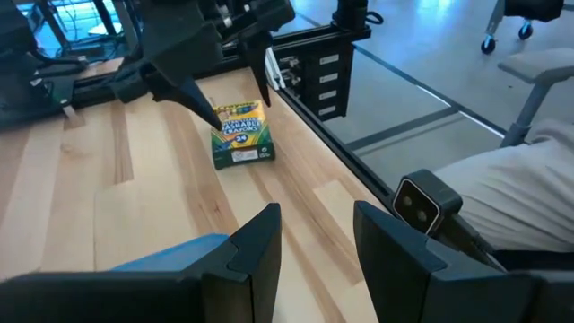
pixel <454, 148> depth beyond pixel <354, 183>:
135.9 centimeters
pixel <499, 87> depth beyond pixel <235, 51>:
161.3 centimeters
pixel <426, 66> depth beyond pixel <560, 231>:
198.9 centimeters
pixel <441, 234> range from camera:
24.9 centimeters
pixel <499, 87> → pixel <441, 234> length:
249.4 centimeters
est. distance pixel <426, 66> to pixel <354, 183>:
257.8 centimeters
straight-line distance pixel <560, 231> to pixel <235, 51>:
66.9 centimeters
